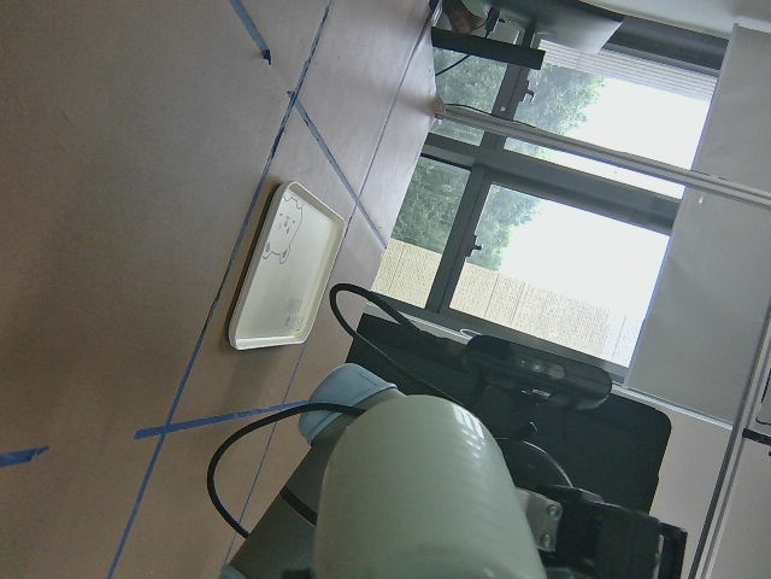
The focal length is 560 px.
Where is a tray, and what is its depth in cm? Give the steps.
Pixel: (301, 235)
Endpoints: (263, 346), (314, 197)
Apparent size = sqrt((314 - 263)**2 + (346 - 197)**2) = 157 px
Physical size ~ 22.5 cm
Depth = focal length * physical size / apparent size = 560 * 22.5 / 157 = 80.3 cm
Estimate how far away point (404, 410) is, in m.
0.230
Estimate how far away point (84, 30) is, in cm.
33.9
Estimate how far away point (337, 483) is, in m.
0.208
